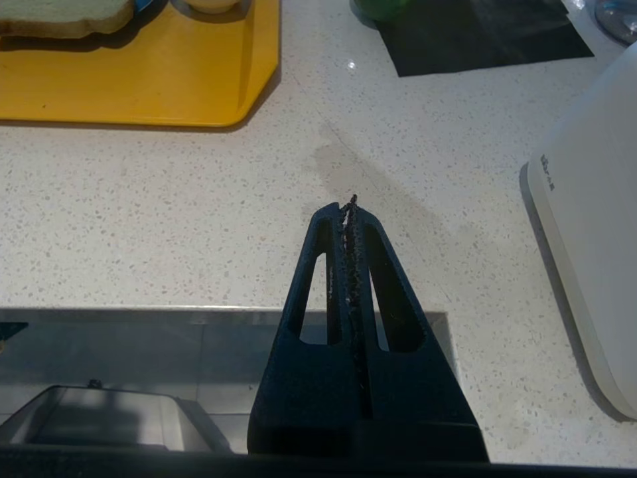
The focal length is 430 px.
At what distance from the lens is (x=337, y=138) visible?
415 millimetres

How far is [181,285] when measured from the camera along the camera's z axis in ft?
1.08

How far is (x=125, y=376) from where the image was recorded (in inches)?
42.73

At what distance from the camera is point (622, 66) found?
0.955 ft

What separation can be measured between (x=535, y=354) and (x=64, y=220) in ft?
1.29

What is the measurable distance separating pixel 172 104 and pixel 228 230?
15.1 cm

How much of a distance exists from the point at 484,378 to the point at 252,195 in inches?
9.32

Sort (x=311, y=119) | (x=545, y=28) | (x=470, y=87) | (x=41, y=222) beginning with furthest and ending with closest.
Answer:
(x=545, y=28) > (x=470, y=87) > (x=311, y=119) > (x=41, y=222)

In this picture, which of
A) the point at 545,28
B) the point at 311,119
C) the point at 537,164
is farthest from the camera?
the point at 545,28

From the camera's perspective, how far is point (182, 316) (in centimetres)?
32.8

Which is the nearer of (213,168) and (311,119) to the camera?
(213,168)

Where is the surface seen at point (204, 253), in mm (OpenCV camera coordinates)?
(-93, 12, 343)

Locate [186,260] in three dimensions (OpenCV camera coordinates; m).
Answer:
(-0.106, 0.017, 0.339)

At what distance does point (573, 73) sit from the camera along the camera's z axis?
49.9 centimetres

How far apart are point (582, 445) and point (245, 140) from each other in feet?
1.20

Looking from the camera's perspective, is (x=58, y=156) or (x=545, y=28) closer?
(x=58, y=156)

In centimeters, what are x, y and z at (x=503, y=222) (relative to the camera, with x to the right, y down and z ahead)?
(16.6, -1.5, 39.2)

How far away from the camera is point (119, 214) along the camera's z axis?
0.35m

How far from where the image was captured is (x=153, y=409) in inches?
33.78

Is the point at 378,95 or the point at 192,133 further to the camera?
the point at 378,95

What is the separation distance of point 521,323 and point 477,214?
103 mm

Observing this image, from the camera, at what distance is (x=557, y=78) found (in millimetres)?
492

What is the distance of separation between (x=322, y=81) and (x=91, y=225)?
0.27 m
